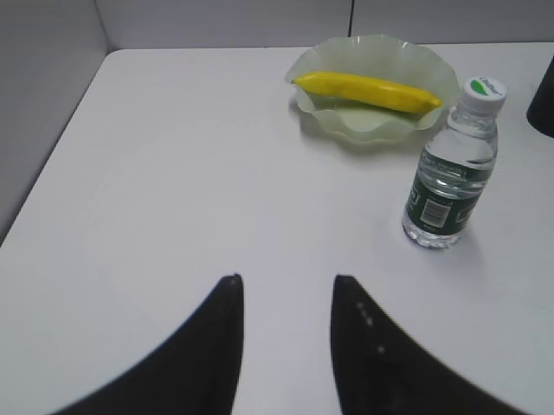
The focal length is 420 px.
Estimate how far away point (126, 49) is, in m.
0.709
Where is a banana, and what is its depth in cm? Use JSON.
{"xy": [379, 92], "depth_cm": 55.0}
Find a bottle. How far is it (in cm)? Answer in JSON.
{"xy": [459, 157], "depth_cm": 34.5}
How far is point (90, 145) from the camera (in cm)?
54.5
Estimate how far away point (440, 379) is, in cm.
7.1
